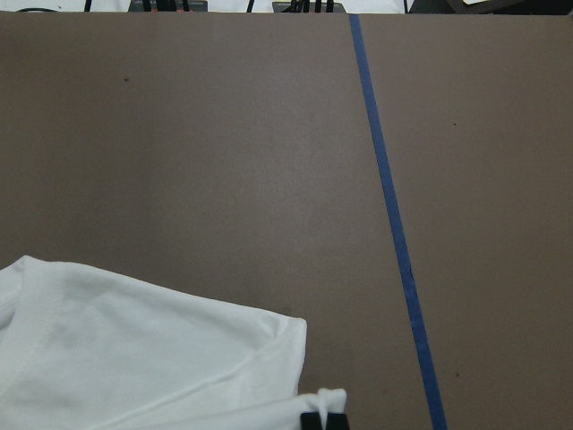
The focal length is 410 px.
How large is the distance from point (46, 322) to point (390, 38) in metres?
0.387

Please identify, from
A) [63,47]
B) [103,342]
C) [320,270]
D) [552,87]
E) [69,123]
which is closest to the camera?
[103,342]

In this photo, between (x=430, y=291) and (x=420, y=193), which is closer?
(x=430, y=291)

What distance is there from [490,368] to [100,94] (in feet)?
1.224

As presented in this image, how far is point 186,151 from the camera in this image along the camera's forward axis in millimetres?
337

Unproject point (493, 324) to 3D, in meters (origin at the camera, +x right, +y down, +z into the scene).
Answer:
(0.154, 0.083, 0.309)

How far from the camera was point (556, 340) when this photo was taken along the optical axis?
0.309 m

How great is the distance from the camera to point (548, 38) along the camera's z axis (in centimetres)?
43.8

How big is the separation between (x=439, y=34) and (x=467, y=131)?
0.383ft

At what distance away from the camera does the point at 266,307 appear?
11.61 inches

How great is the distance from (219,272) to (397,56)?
27.0 centimetres

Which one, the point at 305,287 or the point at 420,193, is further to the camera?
the point at 420,193

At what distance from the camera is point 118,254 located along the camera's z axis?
0.297 m

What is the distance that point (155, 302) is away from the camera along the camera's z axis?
0.285 m

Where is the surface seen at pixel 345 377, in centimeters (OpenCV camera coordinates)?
(3.9, 11.2, 28.3)

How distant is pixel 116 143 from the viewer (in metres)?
0.332

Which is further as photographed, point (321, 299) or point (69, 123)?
point (69, 123)

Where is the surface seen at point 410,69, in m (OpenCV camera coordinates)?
(0.118, -0.139, 0.399)

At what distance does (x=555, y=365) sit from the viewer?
30.2 centimetres

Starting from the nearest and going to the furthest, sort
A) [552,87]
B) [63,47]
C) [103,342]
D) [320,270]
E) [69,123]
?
1. [103,342]
2. [320,270]
3. [69,123]
4. [63,47]
5. [552,87]

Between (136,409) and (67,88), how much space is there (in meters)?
0.261

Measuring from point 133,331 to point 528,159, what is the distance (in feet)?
1.174

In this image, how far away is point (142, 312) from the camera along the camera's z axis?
0.282 metres
